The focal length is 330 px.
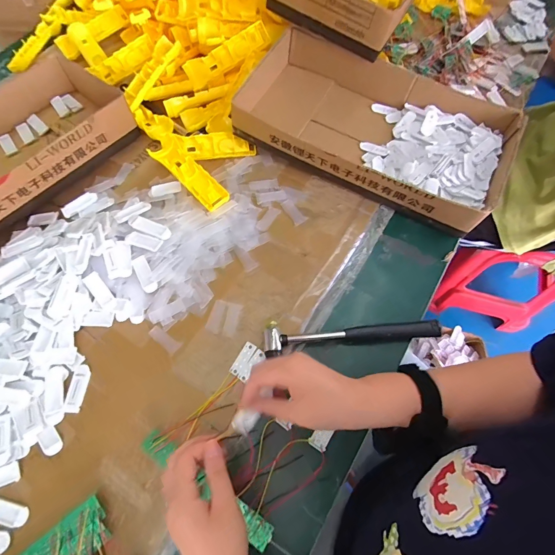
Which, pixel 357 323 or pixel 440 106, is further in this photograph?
pixel 440 106

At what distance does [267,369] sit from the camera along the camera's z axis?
1.096ft

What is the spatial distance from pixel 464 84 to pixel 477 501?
698 mm

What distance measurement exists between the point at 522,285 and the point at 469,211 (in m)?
0.91

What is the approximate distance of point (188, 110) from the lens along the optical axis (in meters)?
0.63

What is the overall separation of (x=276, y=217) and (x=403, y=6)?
36.9cm

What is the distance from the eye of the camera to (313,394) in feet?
1.06

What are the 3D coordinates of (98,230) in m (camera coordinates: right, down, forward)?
(-0.266, -0.070, 0.491)

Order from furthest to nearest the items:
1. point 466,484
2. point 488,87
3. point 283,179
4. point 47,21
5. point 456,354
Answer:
point 456,354 → point 47,21 → point 488,87 → point 283,179 → point 466,484

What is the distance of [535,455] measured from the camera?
21.9cm

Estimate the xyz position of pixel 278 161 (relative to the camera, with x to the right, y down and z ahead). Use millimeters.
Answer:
(2, -203, 579)

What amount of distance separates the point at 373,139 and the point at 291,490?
0.57m

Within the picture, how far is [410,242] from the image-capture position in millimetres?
526

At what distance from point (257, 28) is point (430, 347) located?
3.182 feet

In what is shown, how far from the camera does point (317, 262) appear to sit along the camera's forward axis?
50.2 cm

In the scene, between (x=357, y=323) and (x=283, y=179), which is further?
(x=283, y=179)

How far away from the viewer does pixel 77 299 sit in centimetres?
46.6

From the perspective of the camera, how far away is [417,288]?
488 millimetres

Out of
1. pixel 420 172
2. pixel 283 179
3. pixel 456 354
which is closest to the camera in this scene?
pixel 420 172

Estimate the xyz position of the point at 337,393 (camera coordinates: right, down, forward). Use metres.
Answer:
(0.059, 0.113, 0.323)

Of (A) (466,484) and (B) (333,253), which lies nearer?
(A) (466,484)

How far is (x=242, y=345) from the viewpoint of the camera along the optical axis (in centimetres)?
45.3

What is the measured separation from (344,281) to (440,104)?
377 millimetres
